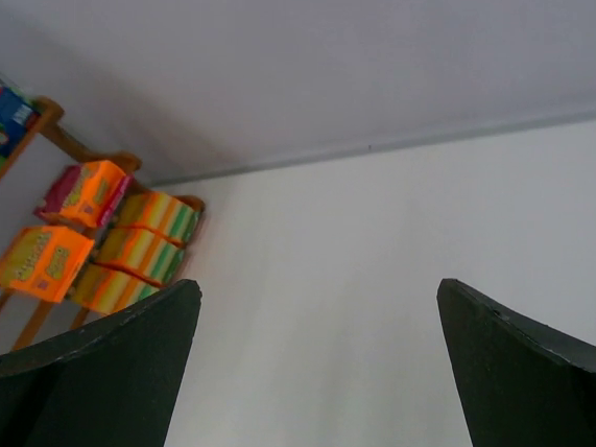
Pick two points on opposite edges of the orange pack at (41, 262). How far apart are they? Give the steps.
Physical size ≈ 10.1 cm
Edges: (26, 292), (59, 227)
Apparent size = sqrt((59 - 26)^2 + (292 - 227)^2) = 73 px
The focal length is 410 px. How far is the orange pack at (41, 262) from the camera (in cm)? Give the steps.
Distance from the camera = focal length * physical size / apparent size = 410 * 10.1 / 73 = 56.7 cm
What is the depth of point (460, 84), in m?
0.58
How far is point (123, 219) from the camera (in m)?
0.75
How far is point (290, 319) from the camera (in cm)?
58.9
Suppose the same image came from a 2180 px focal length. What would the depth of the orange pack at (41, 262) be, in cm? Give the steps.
Distance from the camera = focal length * physical size / apparent size = 2180 * 10.1 / 73 = 301.6 cm
